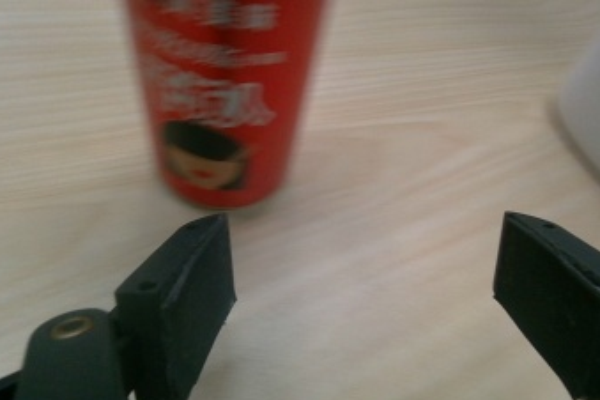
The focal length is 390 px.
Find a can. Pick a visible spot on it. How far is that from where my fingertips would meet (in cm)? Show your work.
Where the fingertips would meet: at (360, 238), depth ≈ 11.4 cm
Can: at (223, 50), depth ≈ 9.6 cm
Forward = object depth - fingertip depth = 9.6 - 11.4 = -1.8 cm
Right of the fingertips ≈ -3.6 cm
Down from the fingertips ≈ -4.8 cm
Distance = sqrt(forward^2 + right^2 + down^2) = sqrt((-1.8)^2 + (-3.6)^2 + (-4.8)^2) = 6.3 cm
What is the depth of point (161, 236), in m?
0.14
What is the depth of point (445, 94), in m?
0.24
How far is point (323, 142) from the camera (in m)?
0.19
